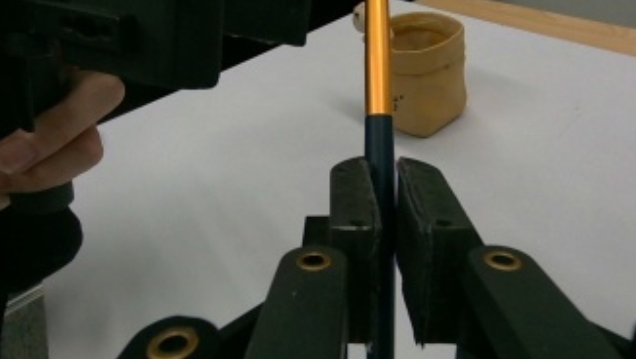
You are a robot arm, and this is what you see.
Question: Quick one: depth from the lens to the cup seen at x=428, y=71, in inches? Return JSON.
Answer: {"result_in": 11.8}

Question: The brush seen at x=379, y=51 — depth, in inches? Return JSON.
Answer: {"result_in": 3.7}

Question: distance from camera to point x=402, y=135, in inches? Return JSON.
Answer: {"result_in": 13.6}

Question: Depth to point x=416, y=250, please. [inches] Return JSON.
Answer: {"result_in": 3.1}

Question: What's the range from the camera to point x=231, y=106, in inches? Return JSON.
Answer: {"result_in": 17.8}

